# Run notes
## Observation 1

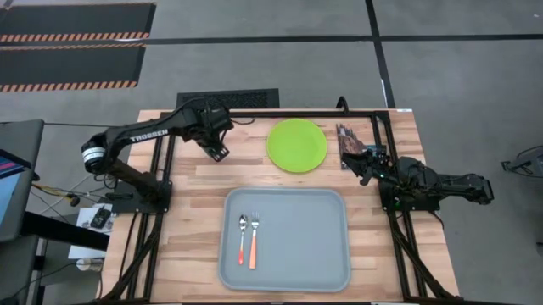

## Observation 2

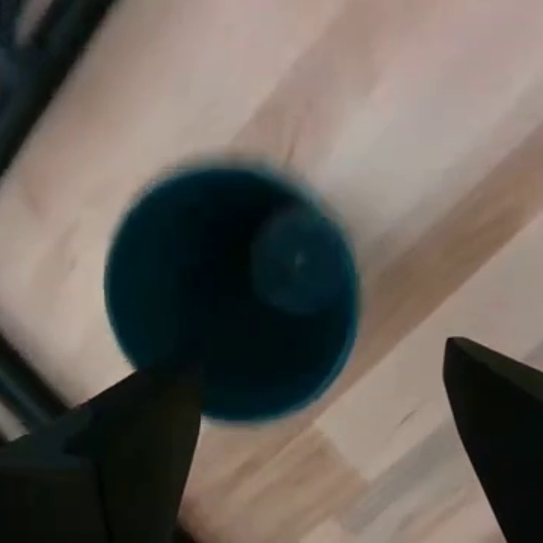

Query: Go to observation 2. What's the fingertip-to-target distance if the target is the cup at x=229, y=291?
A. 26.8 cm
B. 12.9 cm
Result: B. 12.9 cm
